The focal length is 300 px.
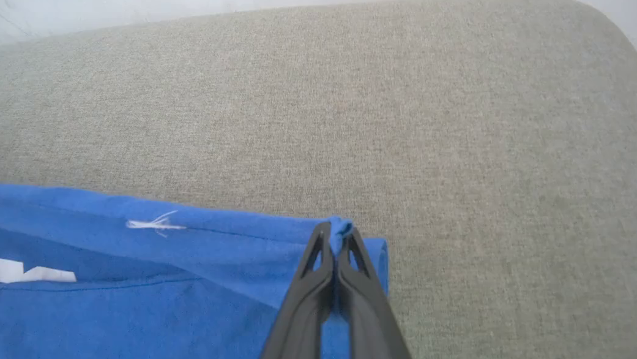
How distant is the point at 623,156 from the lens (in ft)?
0.62

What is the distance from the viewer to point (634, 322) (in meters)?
0.14

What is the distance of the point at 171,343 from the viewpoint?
0.16m

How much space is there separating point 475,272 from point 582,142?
0.13 m

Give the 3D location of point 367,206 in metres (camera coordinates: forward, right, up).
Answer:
(0.188, 0.031, -0.017)

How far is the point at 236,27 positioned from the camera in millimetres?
315

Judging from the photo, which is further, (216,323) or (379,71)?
(379,71)

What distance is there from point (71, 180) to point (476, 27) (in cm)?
35.9

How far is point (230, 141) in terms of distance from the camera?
0.23 metres

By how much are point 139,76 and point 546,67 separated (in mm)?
353

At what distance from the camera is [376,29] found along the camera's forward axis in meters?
0.28

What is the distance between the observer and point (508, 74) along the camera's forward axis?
236 mm

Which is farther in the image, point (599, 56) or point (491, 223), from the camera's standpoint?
point (599, 56)

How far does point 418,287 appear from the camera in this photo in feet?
0.54

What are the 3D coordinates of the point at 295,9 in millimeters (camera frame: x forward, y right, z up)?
(327, -25, 180)

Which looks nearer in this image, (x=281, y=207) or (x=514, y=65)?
(x=281, y=207)

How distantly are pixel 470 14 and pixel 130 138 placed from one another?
32.2 centimetres

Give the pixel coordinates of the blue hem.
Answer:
(368, 248)
